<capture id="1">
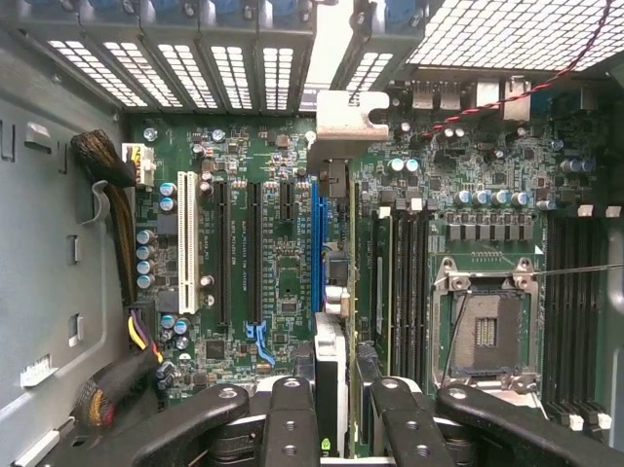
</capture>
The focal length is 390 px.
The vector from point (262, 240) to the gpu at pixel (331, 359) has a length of 5.2 inches.
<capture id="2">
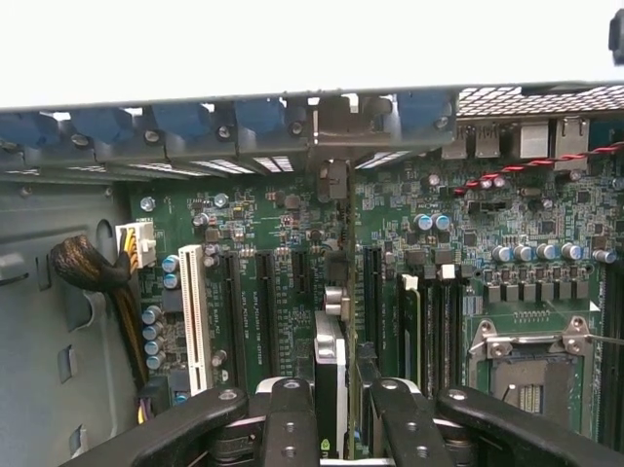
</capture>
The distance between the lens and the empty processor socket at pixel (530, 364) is 9.0 inches.
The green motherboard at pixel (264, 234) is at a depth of 8.7 inches.
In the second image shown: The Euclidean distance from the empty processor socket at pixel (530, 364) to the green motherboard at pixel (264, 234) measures 7.0 inches.
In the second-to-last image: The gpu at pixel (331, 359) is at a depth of 5.0 inches.
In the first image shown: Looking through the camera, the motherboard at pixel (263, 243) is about 9.7 inches away.
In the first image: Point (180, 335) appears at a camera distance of 9.6 inches.
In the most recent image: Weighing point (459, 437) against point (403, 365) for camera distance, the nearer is point (459, 437).
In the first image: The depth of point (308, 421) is 3.4 inches.
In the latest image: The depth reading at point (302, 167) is 7.0 inches.
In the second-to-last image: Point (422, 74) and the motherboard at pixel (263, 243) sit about 5.5 inches from each other.
